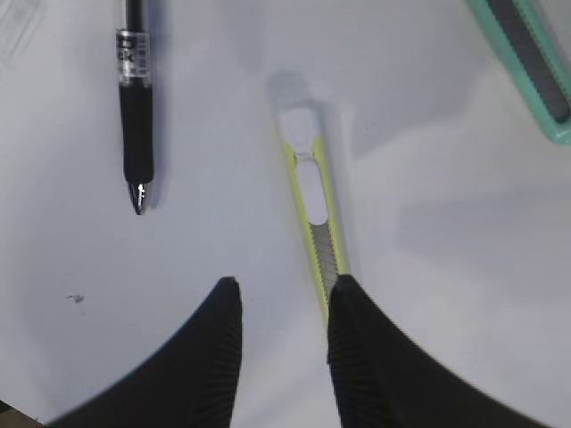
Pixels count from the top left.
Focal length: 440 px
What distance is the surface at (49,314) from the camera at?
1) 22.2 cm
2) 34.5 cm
1
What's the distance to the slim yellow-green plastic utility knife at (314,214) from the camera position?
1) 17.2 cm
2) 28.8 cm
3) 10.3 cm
1
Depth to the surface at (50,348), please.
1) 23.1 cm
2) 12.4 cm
1
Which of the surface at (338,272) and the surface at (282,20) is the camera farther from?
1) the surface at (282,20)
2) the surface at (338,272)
2
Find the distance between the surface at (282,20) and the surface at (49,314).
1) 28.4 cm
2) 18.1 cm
2
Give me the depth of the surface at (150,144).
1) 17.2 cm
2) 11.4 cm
1
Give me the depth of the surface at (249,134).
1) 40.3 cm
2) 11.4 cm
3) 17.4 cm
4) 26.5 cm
3
